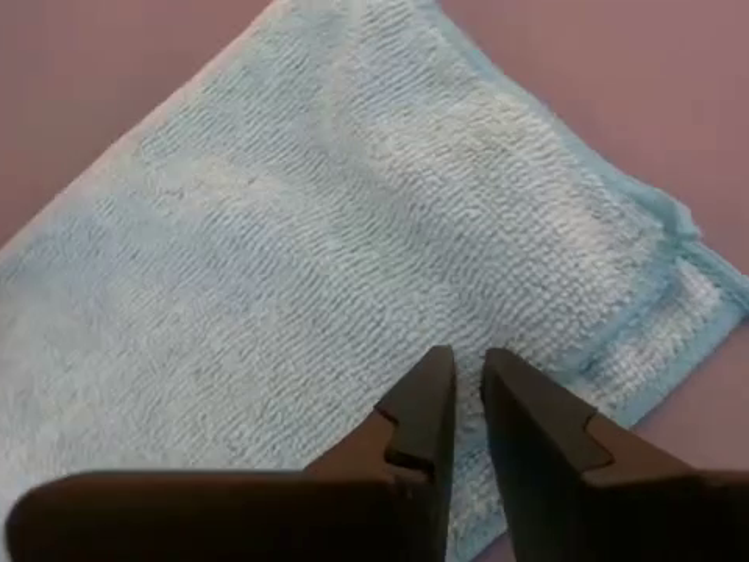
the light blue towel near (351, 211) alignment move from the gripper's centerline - 0.028m left, then 0.027m up.
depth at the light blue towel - 0.132m.
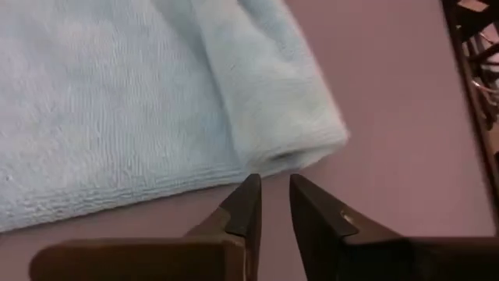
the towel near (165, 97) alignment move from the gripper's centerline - 0.060m left, then 0.031m up.
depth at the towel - 0.144m.
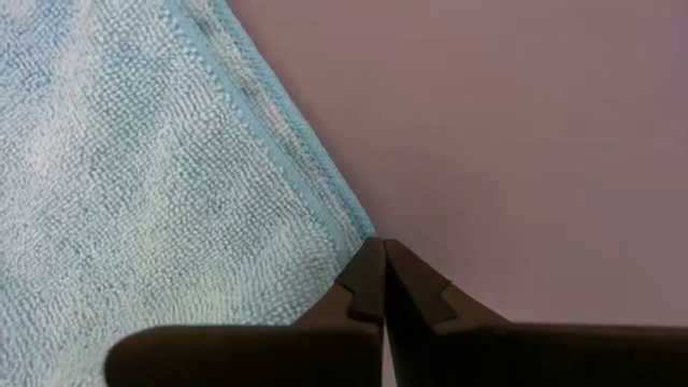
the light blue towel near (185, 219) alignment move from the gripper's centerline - 0.066m left, then 0.006m up.
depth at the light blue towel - 0.120m.
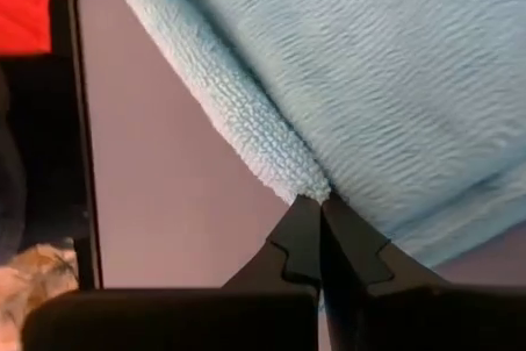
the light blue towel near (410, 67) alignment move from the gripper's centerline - 0.025m right, then 0.040m up.
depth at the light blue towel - 0.100m.
